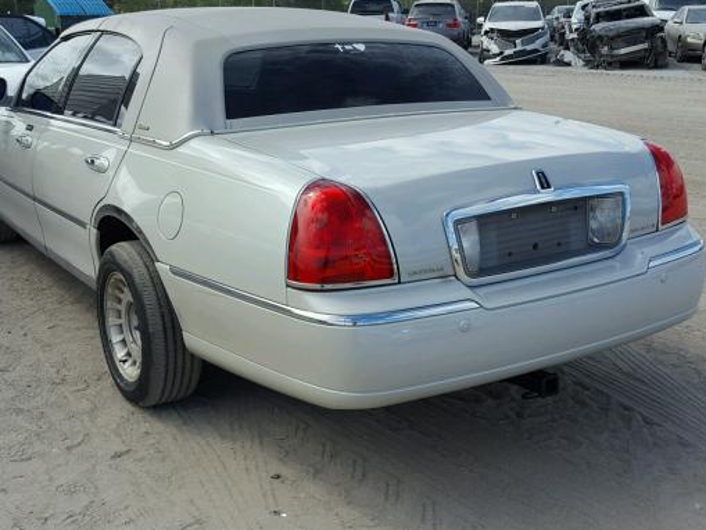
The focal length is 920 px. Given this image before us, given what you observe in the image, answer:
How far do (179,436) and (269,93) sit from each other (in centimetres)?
148

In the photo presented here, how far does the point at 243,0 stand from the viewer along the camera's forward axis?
42.1m

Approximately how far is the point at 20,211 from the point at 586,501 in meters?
3.60

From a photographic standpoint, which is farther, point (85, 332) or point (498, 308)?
point (85, 332)

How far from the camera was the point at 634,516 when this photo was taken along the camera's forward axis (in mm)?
3181

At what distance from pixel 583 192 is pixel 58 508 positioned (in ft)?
7.15

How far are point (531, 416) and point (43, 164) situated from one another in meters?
2.75

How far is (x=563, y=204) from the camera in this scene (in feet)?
10.9

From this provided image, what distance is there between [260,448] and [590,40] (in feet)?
66.4

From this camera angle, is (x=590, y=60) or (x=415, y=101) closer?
(x=415, y=101)

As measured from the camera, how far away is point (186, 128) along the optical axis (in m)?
3.67

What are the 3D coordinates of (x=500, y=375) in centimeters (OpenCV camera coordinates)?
(50, 37, 312)

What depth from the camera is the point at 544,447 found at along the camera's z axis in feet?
12.0

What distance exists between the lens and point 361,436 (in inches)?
149

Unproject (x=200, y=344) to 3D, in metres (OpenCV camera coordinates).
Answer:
(-0.58, 0.30, 3.48)

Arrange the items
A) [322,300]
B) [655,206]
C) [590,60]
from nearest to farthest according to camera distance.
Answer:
[322,300]
[655,206]
[590,60]

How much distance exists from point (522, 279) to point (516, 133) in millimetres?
743

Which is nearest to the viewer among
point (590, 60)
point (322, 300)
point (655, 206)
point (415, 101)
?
point (322, 300)

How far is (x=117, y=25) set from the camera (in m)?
4.48

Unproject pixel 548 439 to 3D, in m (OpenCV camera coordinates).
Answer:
(0.79, 0.70, 3.74)

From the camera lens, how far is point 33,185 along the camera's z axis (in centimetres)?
491

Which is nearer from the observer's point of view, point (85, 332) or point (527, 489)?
point (527, 489)

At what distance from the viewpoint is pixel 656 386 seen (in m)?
4.20
